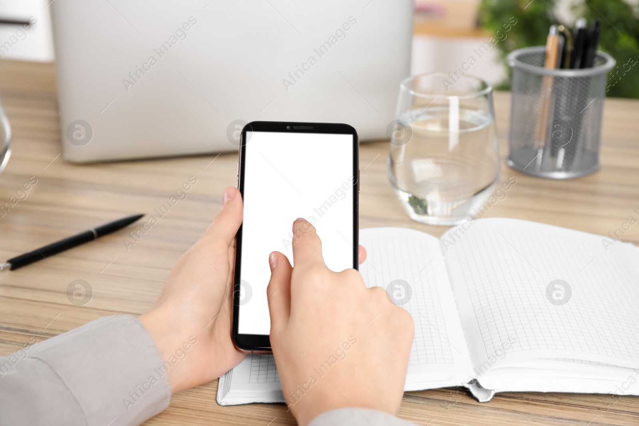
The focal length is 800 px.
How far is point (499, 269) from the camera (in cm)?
53.6
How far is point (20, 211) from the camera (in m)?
0.633
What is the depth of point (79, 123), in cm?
66.8
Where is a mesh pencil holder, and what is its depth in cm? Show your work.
Location: (556, 115)
Opposite edges: (544, 47), (556, 177)
Size in pixels = √((556 - 544)² + (177 - 47)²) = 131 px
Actual size ≈ 11.4 cm
Distance = focal length × actual size / size in pixels = 800 × 11.4 / 131 = 69.6 cm
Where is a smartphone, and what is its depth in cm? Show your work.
Location: (284, 198)
Opposite edges: (242, 349), (321, 123)
Size in pixels = √((321 - 242)² + (349 - 123)²) = 239 px
Actual size ≈ 15.7 cm
Distance = focal length × actual size / size in pixels = 800 × 15.7 / 239 = 52.6 cm
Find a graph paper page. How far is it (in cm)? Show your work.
Location: (420, 300)
Opposite edges: (387, 228), (455, 383)
Size in pixels = √((455 - 387)² + (383 - 228)²) = 169 px
Actual size ≈ 11.2 cm
Distance = focal length × actual size / size in pixels = 800 × 11.2 / 169 = 53.0 cm
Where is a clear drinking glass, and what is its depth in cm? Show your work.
Location: (444, 147)
Opposite edges: (441, 223), (445, 74)
Size in pixels = √((445 - 441)² + (223 - 74)²) = 149 px
Actual size ≈ 11.7 cm
Distance = focal length × actual size / size in pixels = 800 × 11.7 / 149 = 62.8 cm
